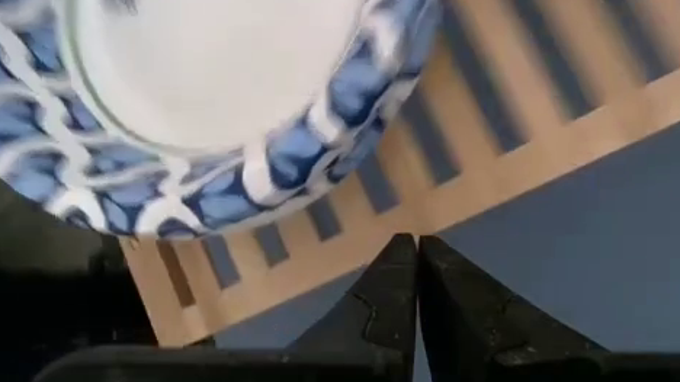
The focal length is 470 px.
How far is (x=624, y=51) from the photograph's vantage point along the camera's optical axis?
0.460ft

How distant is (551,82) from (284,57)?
9.0cm

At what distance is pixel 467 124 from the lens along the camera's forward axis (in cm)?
16.7

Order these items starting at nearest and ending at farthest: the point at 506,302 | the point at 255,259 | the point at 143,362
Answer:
the point at 143,362 < the point at 506,302 < the point at 255,259

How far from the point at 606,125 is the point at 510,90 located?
33 millimetres

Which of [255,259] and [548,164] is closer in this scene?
[548,164]

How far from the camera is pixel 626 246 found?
16.9cm

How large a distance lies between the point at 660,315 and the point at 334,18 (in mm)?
159

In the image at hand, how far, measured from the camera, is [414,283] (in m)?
0.083

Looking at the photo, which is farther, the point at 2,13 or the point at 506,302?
the point at 2,13

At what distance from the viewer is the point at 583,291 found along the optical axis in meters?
0.176

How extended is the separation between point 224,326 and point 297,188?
0.123m

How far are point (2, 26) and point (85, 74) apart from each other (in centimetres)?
2.8

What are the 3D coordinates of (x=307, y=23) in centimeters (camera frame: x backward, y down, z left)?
(-15.3, -5.5, 1.0)

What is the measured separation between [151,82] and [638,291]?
0.192 metres

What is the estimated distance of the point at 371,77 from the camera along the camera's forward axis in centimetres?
11.1

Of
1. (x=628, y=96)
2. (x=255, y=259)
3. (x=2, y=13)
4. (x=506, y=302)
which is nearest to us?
(x=506, y=302)

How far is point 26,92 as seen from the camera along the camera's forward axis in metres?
0.160

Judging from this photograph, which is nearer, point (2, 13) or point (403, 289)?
point (403, 289)

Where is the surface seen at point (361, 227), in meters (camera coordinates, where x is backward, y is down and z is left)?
(-0.189, 0.014, -0.009)

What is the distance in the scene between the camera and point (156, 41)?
6.76 inches

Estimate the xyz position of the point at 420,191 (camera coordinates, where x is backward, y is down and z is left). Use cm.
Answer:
(-17.7, 0.0, -3.1)

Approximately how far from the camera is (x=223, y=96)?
0.522 ft
